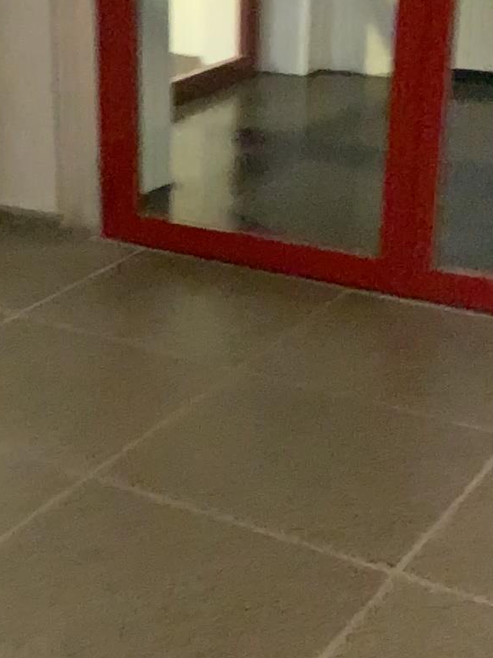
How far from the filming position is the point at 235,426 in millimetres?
3224

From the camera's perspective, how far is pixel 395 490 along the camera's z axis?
2.96 meters

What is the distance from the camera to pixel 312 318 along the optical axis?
388 centimetres

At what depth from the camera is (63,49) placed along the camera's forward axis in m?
4.34

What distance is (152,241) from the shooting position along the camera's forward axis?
431cm

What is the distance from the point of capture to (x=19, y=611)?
248 centimetres

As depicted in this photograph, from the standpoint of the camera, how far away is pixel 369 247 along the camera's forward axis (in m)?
4.25

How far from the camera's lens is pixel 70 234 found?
4474 mm

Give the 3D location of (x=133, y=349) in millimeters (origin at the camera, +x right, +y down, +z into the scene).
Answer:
(-303, 56, 3644)

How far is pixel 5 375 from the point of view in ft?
11.4
